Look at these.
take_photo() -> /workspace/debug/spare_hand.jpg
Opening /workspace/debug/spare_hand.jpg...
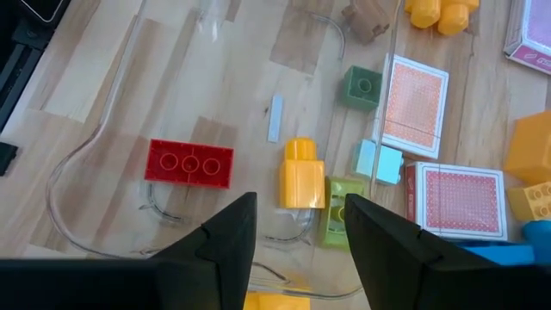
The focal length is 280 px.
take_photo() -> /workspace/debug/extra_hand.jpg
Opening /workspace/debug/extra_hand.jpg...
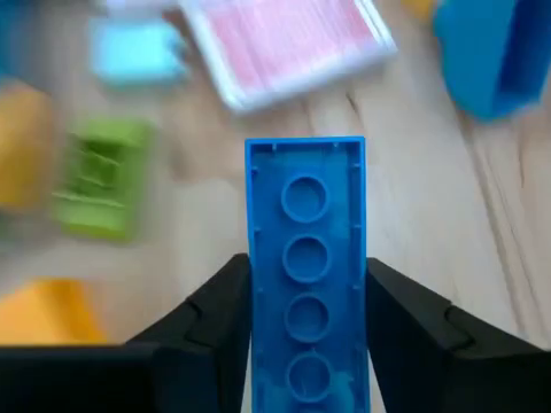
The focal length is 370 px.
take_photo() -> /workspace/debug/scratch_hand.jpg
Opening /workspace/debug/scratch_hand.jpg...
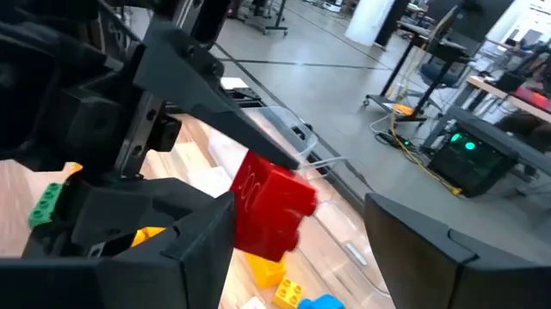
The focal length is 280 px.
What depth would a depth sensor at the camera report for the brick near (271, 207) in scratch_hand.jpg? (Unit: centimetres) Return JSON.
{"value_cm": 10.4}

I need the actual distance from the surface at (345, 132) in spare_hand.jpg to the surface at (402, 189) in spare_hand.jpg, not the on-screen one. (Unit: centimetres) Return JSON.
{"value_cm": 7.8}

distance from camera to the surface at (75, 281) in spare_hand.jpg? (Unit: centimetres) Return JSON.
{"value_cm": 3.5}

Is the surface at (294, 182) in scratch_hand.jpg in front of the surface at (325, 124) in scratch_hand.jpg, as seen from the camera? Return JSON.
{"value": true}

